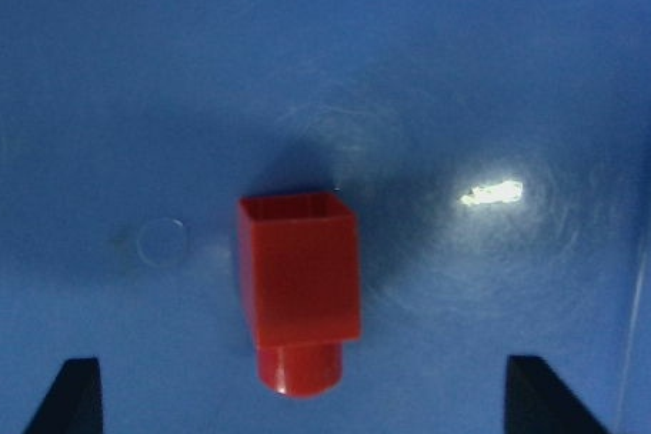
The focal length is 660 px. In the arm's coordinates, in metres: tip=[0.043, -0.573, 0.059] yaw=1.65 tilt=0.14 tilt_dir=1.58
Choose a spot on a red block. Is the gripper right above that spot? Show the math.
Red block: at (297, 239)
Where the gripper would land: (284, 317)
Error right in the image ≈ 0.004 m
Error up in the image ≈ 0.023 m
Image right, in the arm's axes = (cos(yaw), sin(yaw)) = (cos(1.65), sin(1.65)) = (-0.079, 0.997)
Image up, in the arm's axes = (-sin(yaw), cos(yaw)) = (-0.997, -0.079)
Move = error right * image right + error up * image up = 0.004 * (-0.079, 0.997) + 0.023 * (-0.997, -0.079) = (-0.023, 0.002) m
Target = tip + move = (0.043, -0.573) + (-0.023, 0.002) = (0.020, -0.571) m
Distance to move = sqrt((-0.023)^2 + 0.002^2) = 0.023 m
Lined up (within 0.02 m)? 0.023 >= 0.02, so no
